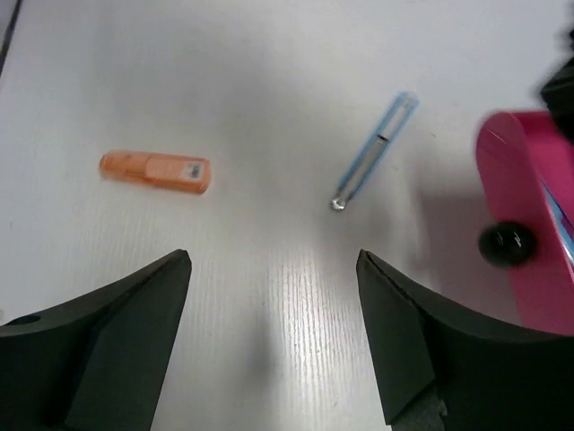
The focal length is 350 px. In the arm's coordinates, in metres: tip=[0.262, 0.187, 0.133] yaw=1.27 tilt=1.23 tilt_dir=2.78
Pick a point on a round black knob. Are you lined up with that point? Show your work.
Round black knob: at (507, 244)
Where the gripper would land if it went straight down: (250, 295)
Gap right in the picture ≈ 0.144 m
Gap up in the picture ≈ 0.022 m
Picture right, in the arm's axes = (cos(yaw), sin(yaw)) = (cos(1.27), sin(1.27)) = (0.296, 0.955)
Picture up, in the arm's axes = (-sin(yaw), cos(yaw)) = (-0.955, 0.296)
Move = gap right * picture right + gap up * picture up = 0.144 * (0.296, 0.955) + 0.022 * (-0.955, 0.296) = (0.022, 0.144) m
New position = tip + move = (0.262, 0.187) + (0.022, 0.144) = (0.284, 0.331) m
Distance to move = sqrt(0.022^2 + 0.144^2) = 0.146 m
Lined up (within 0.02 m)? 0.146 >= 0.02, so no
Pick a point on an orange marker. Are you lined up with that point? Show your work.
Orange marker: at (178, 172)
Where the gripper would land if it went straight down: (250, 295)
Gap right in the picture ≈ -0.061 m
Gap up in the picture ≈ 0.090 m
Picture right, in the arm's axes = (cos(yaw), sin(yaw)) = (cos(1.27), sin(1.27)) = (0.296, 0.955)
Picture up, in the arm's axes = (-sin(yaw), cos(yaw)) = (-0.955, 0.296)
Move = gap right * picture right + gap up * picture up = -0.061 * (0.296, 0.955) + 0.090 * (-0.955, 0.296) = (-0.104, -0.032) m
New position = tip + move = (0.262, 0.187) + (-0.104, -0.032) = (0.158, 0.155) m
Distance to move = sqrt((-0.104)^2 + (-0.032)^2) = 0.109 m
Lined up (within 0.02 m)? 0.109 >= 0.02, so no
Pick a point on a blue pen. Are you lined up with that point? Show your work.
Blue pen: at (401, 109)
Where the gripper would land if it went straight down: (250, 295)
Gap right in the picture ≈ 0.137 m
Gap up in the picture ≈ 0.179 m
Picture right, in the arm's axes = (cos(yaw), sin(yaw)) = (cos(1.27), sin(1.27)) = (0.296, 0.955)
Picture up, in the arm's axes = (-sin(yaw), cos(yaw)) = (-0.955, 0.296)
Move = gap right * picture right + gap up * picture up = 0.137 * (0.296, 0.955) + 0.179 * (-0.955, 0.296) = (-0.130, 0.184) m
New position = tip + move = (0.262, 0.187) + (-0.130, 0.184) = (0.132, 0.371) m
Distance to move = sqrt((-0.130)^2 + 0.184^2) = 0.225 m
Lined up (within 0.02 m)? 0.225 >= 0.02, so no
